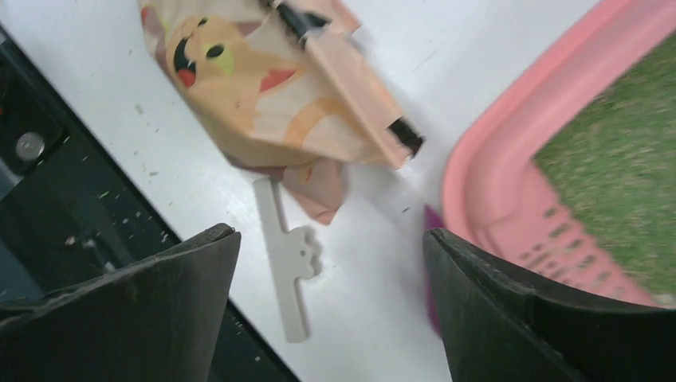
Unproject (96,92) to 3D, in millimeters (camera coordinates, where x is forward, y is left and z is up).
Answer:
(353, 248, 100)

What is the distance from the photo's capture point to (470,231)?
21.4 centimetres

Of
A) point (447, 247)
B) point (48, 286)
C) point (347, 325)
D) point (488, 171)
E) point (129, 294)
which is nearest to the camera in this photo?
point (129, 294)

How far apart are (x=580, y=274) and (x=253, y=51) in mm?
243

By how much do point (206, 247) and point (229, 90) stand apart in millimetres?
139

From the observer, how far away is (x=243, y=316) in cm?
31.8

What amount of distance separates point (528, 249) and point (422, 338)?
134 millimetres

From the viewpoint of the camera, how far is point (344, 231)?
1.018ft

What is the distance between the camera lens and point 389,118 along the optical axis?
0.20 m

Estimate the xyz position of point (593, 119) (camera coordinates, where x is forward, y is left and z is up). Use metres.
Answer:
(0.286, -0.217, 0.059)

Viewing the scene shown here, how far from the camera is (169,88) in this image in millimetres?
343

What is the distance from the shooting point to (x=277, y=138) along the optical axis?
21.8 cm

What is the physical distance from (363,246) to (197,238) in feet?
0.66

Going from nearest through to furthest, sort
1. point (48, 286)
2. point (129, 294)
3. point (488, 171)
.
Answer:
point (129, 294) → point (488, 171) → point (48, 286)

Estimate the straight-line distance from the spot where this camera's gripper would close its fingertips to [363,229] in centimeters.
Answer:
16.3

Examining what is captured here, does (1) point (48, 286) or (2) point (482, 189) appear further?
(1) point (48, 286)

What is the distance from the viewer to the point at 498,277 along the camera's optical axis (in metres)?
0.09

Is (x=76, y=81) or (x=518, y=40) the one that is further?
(x=76, y=81)

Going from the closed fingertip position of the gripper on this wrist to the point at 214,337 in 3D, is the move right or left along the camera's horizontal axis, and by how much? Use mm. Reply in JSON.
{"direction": "left", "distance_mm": 42}

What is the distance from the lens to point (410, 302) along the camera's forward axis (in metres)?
0.30

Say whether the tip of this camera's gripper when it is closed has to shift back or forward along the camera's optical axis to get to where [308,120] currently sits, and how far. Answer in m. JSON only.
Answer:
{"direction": "forward", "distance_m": 0.070}

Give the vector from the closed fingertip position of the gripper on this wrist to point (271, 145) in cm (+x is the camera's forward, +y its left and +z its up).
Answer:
(7.2, 3.9, 4.7)

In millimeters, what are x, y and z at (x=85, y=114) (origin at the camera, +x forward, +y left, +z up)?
(352, 258, 77)

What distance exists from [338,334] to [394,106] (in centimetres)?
20.6

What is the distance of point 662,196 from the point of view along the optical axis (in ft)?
0.91

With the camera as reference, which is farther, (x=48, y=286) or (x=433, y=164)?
(x=48, y=286)
